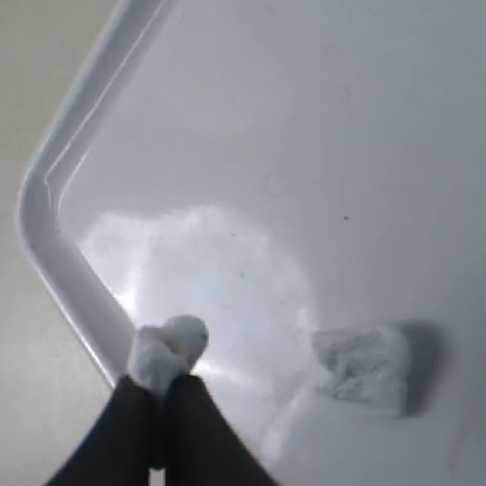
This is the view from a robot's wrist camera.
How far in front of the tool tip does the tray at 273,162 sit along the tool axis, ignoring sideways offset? roughly 9.8 cm
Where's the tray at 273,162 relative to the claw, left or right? right
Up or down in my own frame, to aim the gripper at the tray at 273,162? up
